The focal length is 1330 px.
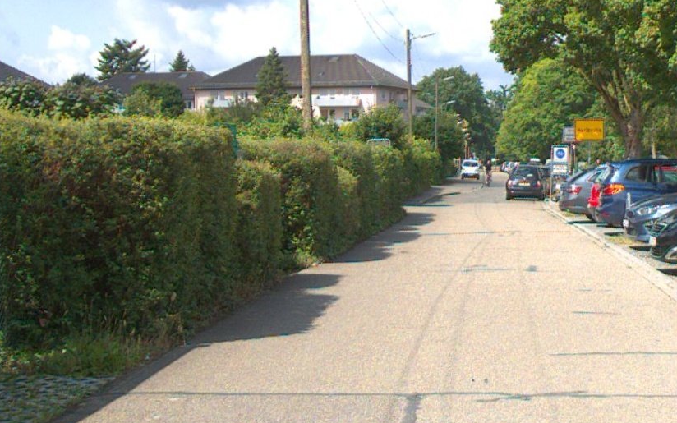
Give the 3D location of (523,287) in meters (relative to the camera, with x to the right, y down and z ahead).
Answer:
(2.28, 0.89, 16.29)

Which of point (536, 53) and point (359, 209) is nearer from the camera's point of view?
point (359, 209)

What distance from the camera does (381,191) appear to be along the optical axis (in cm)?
3051

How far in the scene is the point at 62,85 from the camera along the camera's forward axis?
49.9 metres

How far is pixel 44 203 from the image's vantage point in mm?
10299

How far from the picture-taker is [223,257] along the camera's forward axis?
13140mm

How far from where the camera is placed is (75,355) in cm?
984

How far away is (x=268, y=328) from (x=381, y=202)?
18.2 meters

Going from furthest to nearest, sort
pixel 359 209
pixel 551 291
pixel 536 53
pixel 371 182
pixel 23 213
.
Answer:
pixel 536 53
pixel 371 182
pixel 359 209
pixel 551 291
pixel 23 213

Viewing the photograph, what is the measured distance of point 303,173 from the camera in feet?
64.5

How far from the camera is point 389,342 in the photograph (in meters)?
11.2

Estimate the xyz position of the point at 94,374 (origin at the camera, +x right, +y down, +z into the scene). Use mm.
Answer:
(-1685, 1088, 9685)

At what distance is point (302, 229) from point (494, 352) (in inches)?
366

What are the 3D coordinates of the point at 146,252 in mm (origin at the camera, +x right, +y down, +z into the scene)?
(-1503, 304, 10869)

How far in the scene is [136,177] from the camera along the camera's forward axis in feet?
35.7

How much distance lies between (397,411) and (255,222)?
24.0ft

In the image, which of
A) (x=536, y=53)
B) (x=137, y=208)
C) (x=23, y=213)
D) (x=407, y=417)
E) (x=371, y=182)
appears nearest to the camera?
(x=407, y=417)

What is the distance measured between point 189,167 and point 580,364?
365 centimetres

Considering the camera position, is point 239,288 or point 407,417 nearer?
point 407,417

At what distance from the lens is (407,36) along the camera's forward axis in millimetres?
62463

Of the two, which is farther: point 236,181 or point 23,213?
point 236,181

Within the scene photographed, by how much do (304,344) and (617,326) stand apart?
3128 millimetres

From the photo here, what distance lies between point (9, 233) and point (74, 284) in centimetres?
66
